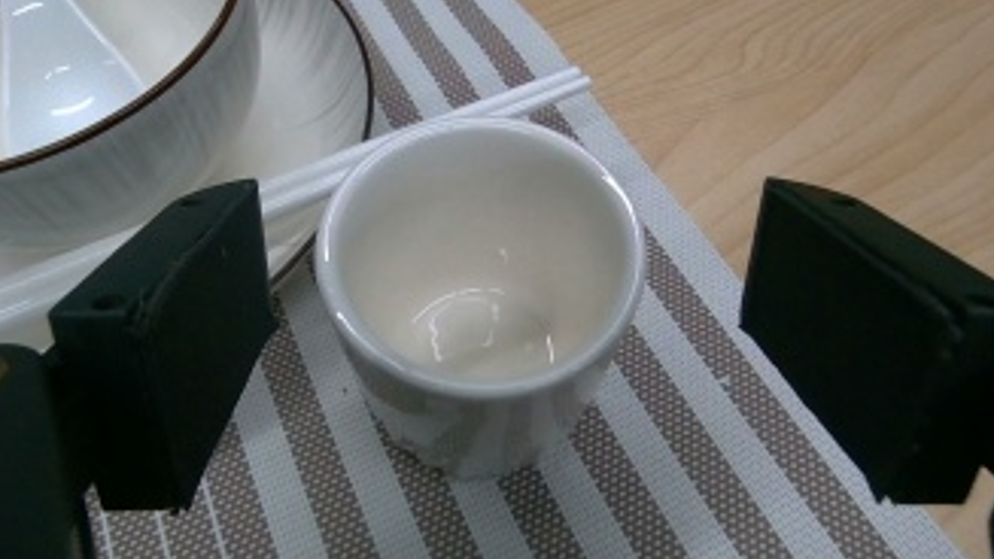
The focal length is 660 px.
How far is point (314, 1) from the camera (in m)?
0.229
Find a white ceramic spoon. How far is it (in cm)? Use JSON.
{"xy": [71, 80], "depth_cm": 19.0}
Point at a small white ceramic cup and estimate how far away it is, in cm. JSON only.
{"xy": [478, 238], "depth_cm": 17.3}
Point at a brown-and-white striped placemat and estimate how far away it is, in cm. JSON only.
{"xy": [697, 505], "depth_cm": 16.8}
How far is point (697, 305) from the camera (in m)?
0.198
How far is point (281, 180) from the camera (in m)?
0.176
